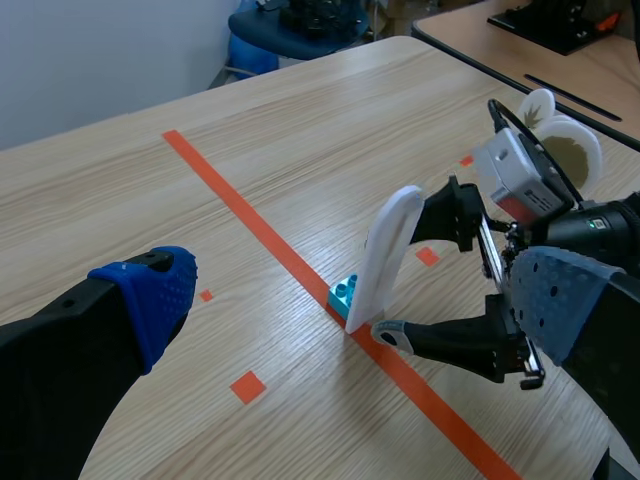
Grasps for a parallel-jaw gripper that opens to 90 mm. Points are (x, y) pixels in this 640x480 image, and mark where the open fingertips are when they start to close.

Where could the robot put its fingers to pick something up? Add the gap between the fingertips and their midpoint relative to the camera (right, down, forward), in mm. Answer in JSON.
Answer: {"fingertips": [[339, 239], [447, 226]], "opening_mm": 75, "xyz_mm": [46, -10, 252]}

